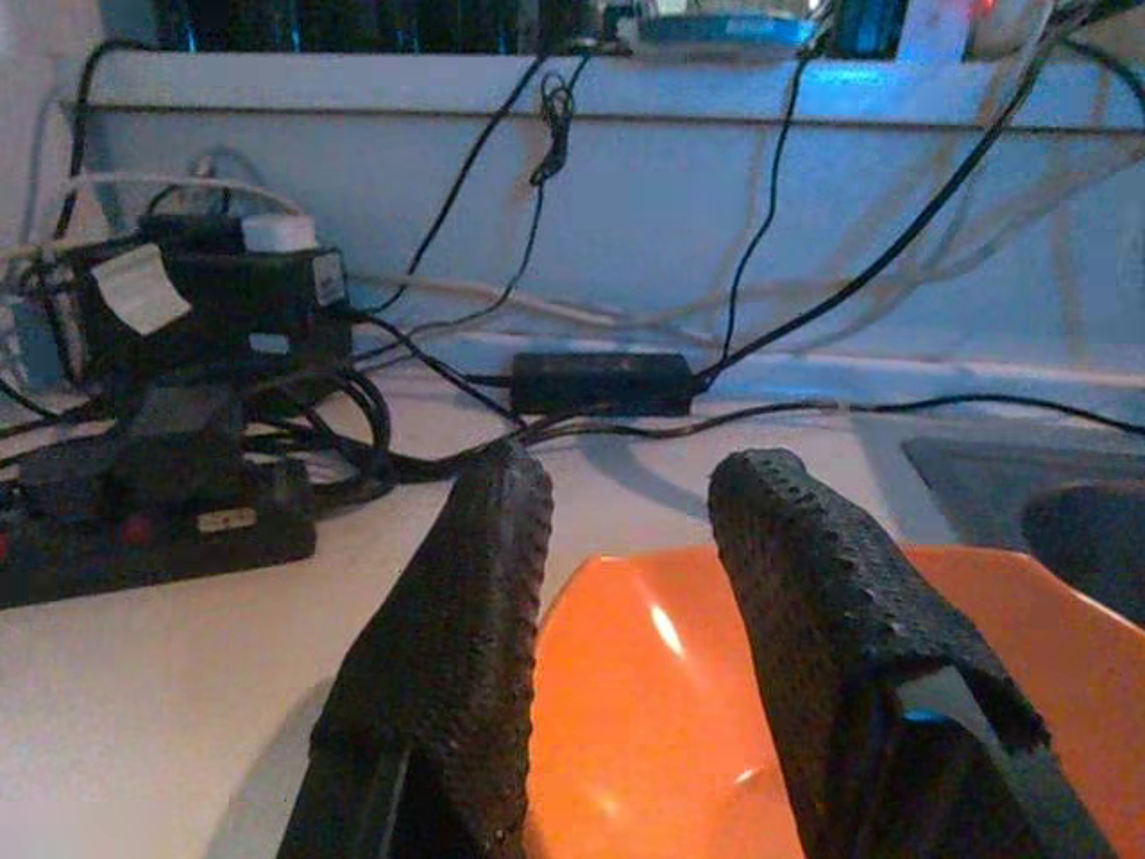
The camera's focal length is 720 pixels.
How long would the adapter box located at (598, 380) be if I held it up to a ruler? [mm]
143 mm.
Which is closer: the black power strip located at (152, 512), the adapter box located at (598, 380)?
The black power strip.
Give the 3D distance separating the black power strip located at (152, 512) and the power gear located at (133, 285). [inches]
7.6 in.
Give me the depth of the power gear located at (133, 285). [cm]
44.7 cm.
